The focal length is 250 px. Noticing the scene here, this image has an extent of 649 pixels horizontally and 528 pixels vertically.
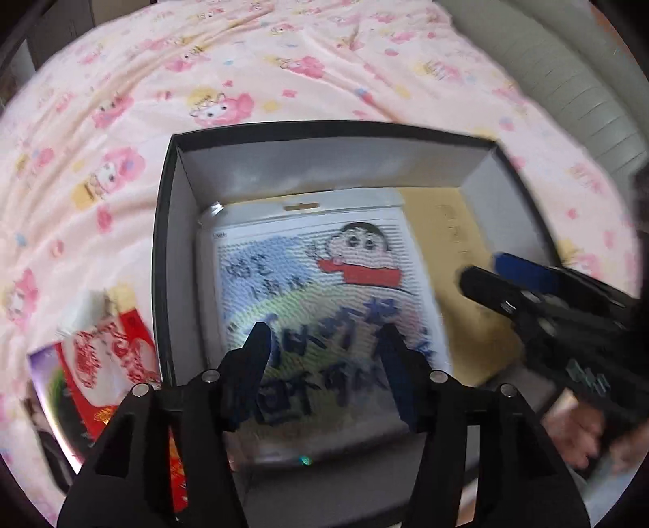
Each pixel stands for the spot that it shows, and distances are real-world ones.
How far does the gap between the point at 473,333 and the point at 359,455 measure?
150 mm

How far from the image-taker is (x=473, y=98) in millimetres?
305

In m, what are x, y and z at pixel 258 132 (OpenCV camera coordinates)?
(-0.042, -0.088, 0.144)

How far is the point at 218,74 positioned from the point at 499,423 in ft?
1.473

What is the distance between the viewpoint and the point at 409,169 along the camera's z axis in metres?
0.212

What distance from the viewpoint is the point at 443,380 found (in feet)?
0.242

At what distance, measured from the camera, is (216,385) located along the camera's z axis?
7.3 cm

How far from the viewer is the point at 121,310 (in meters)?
0.161

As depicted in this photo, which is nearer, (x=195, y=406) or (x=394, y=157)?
(x=195, y=406)

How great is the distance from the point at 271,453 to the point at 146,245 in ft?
0.653

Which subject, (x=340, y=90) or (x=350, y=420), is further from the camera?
(x=340, y=90)

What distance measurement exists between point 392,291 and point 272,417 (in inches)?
4.82

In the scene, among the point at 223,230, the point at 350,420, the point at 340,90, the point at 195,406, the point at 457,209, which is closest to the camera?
the point at 195,406

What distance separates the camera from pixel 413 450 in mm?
160

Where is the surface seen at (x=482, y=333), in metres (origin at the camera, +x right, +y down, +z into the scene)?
(0.156, 0.065, 0.202)

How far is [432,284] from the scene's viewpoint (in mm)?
208

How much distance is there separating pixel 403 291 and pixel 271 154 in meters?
0.139

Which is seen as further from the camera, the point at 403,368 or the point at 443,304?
the point at 443,304

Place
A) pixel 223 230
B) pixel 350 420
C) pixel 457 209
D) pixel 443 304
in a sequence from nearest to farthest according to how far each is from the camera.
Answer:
pixel 350 420 < pixel 223 230 < pixel 443 304 < pixel 457 209

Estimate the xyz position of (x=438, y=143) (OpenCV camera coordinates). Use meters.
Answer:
(0.102, -0.108, 0.183)

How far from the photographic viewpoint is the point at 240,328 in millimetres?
154

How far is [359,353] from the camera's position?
162 millimetres

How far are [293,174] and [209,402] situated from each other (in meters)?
0.170
